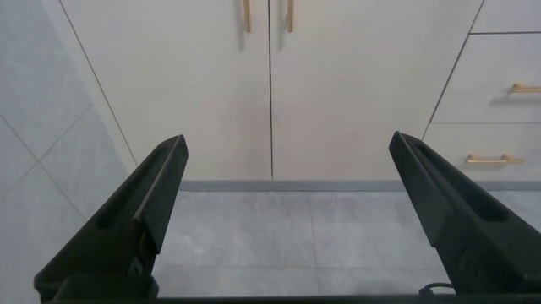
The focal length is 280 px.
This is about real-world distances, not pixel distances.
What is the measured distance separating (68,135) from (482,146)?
1077mm

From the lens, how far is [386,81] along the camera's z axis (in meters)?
0.640

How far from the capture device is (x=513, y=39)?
0.576 metres

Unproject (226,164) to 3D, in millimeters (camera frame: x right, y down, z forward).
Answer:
(-129, 25, 835)

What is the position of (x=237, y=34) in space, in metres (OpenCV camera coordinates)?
(-0.064, -0.252, 0.570)

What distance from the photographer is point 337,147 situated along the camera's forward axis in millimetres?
787

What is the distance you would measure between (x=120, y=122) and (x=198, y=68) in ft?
0.904

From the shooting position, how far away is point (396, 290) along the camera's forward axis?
2.467 ft

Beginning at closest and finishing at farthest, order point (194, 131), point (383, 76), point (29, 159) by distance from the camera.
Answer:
1. point (29, 159)
2. point (383, 76)
3. point (194, 131)

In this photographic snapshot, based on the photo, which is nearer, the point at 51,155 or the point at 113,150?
the point at 51,155

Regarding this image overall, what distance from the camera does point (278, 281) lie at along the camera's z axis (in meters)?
0.772

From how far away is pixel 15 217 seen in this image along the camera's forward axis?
487 mm

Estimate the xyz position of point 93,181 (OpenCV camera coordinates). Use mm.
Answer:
(-443, 63, 694)

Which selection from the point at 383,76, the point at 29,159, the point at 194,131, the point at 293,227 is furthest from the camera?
the point at 293,227

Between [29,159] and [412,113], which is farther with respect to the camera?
[412,113]

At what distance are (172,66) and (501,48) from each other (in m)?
0.724

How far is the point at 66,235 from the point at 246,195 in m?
0.533

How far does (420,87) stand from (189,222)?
0.778 metres

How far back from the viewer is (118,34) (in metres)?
0.570

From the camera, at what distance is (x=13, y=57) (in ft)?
1.568

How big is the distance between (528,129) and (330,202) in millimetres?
594

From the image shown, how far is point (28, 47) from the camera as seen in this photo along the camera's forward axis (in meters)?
0.507
